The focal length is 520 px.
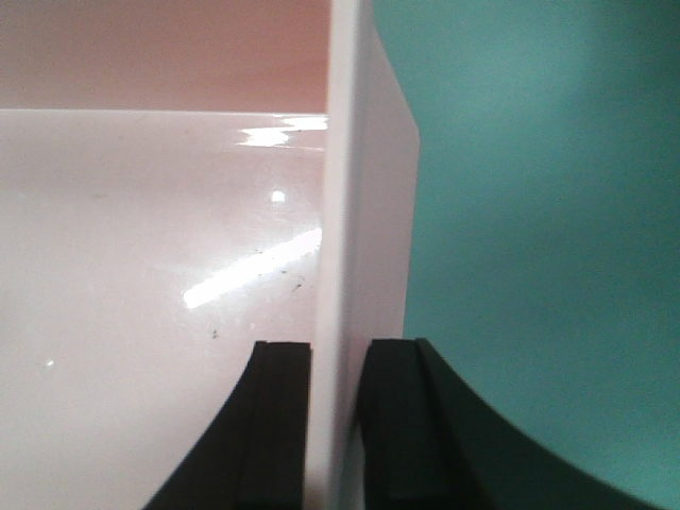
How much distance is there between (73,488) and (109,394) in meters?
0.041

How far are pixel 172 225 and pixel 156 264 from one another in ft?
0.051

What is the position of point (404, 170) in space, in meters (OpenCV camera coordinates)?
(0.020, -0.021, 0.167)

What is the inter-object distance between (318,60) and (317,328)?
9.1 cm

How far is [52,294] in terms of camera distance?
0.683 ft

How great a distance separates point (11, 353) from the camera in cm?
21.3

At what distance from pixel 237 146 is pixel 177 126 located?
25 millimetres

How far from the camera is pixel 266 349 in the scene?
10.2cm

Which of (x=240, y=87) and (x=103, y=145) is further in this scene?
(x=103, y=145)

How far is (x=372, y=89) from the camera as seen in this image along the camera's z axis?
112mm

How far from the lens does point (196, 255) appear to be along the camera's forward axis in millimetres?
195

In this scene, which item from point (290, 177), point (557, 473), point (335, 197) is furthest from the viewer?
point (290, 177)

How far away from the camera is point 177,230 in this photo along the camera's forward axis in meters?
0.197

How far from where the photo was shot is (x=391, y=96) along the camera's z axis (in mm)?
138

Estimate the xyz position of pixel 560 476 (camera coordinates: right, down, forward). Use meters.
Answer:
(0.028, 0.030, 0.067)

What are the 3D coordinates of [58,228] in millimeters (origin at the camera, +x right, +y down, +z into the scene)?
(-111, -3, 208)

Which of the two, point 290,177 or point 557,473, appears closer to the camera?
point 557,473

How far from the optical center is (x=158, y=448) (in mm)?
194

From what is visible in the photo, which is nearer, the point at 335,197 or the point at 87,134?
the point at 335,197

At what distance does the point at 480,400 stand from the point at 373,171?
0.053 meters

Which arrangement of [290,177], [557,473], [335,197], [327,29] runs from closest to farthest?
[557,473] → [335,197] → [327,29] → [290,177]

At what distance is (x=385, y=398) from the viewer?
0.090 metres
